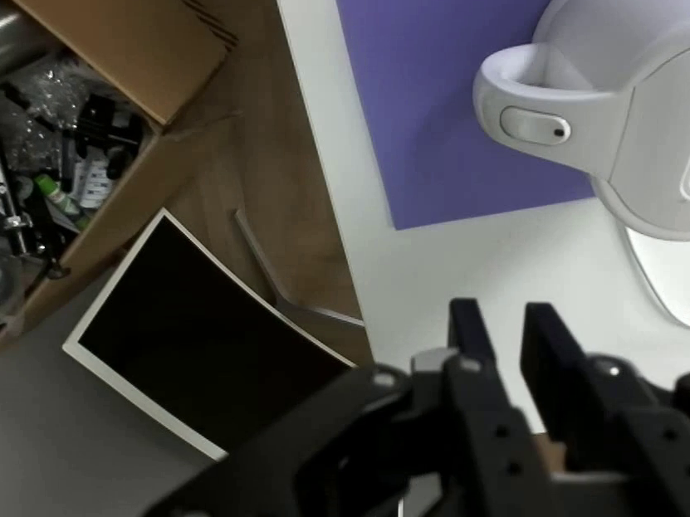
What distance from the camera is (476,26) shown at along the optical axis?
1.487 ft

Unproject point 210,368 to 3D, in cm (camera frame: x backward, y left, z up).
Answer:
(-115.0, 24.8, -20.4)

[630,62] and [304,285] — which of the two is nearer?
[630,62]

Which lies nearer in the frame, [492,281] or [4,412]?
[492,281]

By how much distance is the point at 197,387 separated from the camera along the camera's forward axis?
1103 mm

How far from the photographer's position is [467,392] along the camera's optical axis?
0.114 meters

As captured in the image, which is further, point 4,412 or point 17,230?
point 4,412

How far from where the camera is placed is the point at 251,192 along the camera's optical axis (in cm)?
135.7

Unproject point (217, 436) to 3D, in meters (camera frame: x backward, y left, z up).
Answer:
(-1.086, 0.222, -0.313)

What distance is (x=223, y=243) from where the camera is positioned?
142.8 cm

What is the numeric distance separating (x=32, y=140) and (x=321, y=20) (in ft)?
2.106

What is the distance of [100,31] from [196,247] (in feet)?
1.927

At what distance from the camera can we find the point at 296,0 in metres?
0.462

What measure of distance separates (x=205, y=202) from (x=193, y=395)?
1.542ft

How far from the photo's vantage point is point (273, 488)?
90 millimetres

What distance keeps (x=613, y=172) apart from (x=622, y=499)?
26.3cm

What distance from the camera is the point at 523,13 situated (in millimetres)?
444
